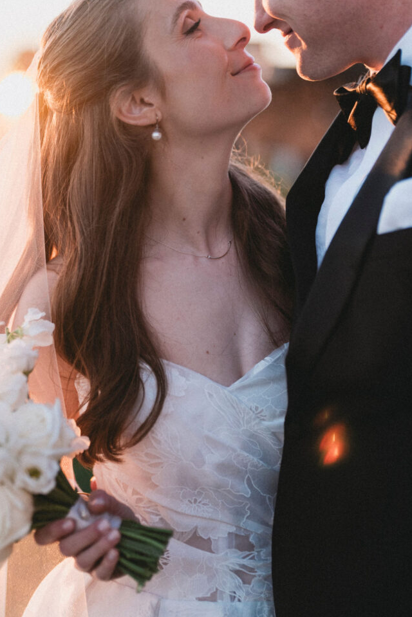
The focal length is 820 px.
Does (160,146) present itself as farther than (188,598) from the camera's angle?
Yes

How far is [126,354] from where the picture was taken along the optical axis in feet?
8.22

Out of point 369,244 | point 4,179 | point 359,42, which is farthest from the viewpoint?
point 4,179

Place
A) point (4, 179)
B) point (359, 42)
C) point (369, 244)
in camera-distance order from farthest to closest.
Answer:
point (4, 179) → point (359, 42) → point (369, 244)

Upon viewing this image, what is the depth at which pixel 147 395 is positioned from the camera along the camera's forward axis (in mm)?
2454

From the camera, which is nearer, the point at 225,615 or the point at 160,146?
the point at 225,615

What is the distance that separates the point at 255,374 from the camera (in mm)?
2520

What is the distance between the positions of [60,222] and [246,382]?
0.93m

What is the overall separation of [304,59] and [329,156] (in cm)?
30

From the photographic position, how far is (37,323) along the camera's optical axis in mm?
1973

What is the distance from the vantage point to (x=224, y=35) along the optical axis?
2829 millimetres

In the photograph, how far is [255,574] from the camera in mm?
2427

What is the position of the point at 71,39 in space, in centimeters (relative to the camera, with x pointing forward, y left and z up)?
(289, 48, 97)

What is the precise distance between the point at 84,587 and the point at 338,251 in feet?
4.19

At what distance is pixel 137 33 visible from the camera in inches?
112

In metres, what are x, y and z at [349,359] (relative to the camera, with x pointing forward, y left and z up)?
(1.95, -0.34, -0.12)

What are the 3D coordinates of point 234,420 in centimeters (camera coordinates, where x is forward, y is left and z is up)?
(244, -8, -33)

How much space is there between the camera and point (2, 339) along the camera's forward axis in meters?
1.98

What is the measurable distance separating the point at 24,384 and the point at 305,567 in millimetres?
860

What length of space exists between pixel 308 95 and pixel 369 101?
18.5 metres

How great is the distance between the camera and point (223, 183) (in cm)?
299

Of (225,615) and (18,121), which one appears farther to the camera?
(18,121)

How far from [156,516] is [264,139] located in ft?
63.2
